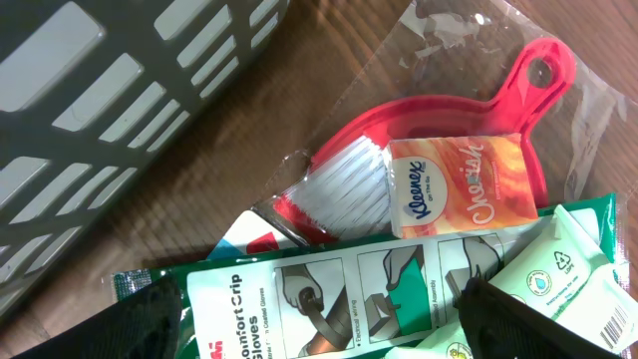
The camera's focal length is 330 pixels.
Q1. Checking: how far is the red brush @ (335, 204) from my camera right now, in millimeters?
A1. 207 millimeters

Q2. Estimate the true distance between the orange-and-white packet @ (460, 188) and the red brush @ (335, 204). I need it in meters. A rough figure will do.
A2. 0.07 meters

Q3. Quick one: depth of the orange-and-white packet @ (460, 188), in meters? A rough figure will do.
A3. 0.17 meters

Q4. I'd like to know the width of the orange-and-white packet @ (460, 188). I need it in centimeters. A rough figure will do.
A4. 5 centimeters

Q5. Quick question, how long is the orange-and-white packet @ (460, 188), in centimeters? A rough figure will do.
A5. 8 centimeters

